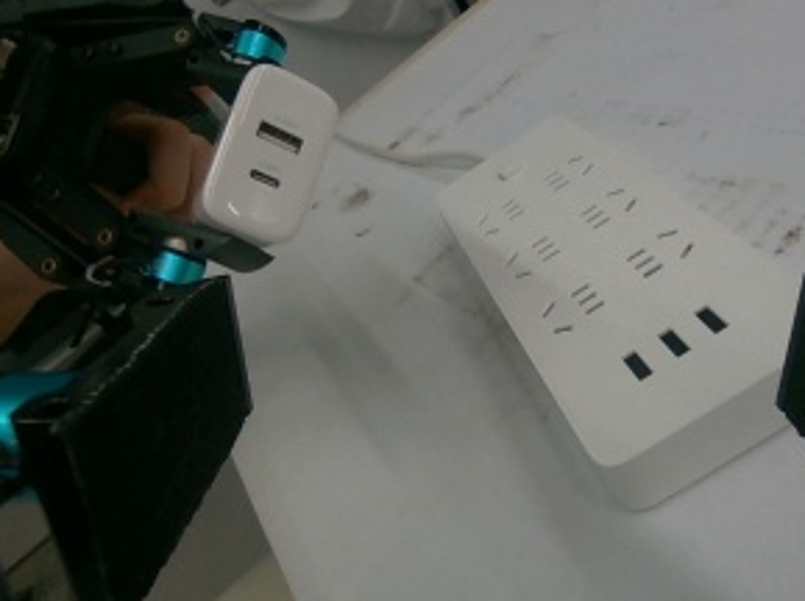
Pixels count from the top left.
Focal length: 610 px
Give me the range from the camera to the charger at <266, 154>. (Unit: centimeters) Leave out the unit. 16.8
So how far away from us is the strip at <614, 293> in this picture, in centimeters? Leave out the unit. 22.6
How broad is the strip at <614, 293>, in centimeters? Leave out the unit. 8.5
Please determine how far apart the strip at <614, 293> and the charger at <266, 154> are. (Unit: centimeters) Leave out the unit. 13.0
